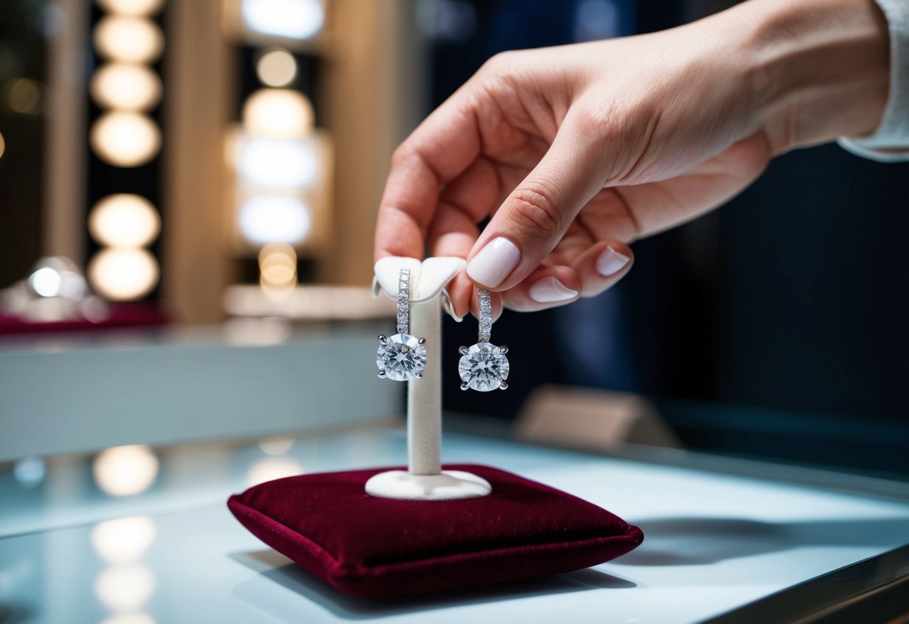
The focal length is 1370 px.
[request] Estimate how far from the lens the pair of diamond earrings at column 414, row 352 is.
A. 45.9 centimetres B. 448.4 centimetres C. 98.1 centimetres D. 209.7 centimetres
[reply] A.
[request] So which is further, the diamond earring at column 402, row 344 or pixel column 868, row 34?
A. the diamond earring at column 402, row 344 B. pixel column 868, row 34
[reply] B.
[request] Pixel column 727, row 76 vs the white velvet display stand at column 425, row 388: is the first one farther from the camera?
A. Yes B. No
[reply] A.
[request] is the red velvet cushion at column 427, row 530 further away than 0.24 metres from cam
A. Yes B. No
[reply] A.
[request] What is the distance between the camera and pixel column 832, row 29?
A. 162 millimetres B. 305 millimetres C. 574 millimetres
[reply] C.
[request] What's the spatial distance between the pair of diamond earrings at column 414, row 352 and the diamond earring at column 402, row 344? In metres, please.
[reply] 0.005 metres.
